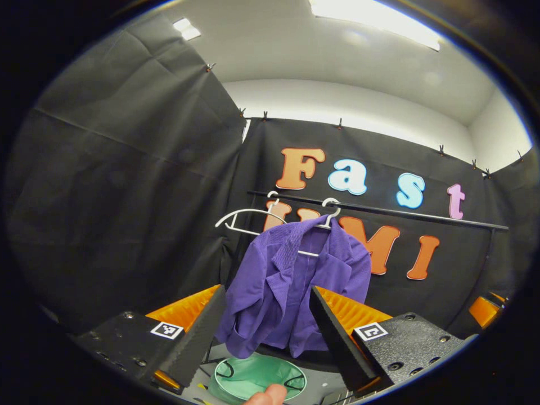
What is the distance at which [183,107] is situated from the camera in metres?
0.632

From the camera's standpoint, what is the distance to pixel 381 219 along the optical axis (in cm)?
82.4

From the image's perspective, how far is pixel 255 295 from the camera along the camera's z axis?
42.6 cm

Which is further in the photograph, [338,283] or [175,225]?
[175,225]

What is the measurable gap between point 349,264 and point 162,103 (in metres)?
0.937

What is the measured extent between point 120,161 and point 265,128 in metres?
1.022

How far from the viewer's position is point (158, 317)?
0.074m

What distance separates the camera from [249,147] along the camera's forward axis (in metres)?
1.209

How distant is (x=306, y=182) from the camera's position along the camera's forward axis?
1036mm

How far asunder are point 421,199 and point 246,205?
1.093 m

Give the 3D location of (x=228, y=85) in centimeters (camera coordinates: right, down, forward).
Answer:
(-55.4, -177.9, 187.0)

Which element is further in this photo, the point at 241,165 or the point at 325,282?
the point at 241,165

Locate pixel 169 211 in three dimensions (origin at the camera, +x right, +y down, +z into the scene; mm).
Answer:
(-453, 46, 715)

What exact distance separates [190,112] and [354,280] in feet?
3.356

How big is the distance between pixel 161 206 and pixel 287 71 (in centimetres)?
207.2

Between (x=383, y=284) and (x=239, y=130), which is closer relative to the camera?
(x=383, y=284)

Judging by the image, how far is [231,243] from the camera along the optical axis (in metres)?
1.120

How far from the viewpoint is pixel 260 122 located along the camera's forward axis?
4.083 feet

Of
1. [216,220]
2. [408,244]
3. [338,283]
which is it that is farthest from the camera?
[216,220]

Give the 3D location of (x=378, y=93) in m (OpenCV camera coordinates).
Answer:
(1.295, -1.491, 1.472)

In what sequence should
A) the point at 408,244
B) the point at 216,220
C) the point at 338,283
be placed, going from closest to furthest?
1. the point at 338,283
2. the point at 408,244
3. the point at 216,220

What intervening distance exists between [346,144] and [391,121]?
1.135 m

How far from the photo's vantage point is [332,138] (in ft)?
3.419
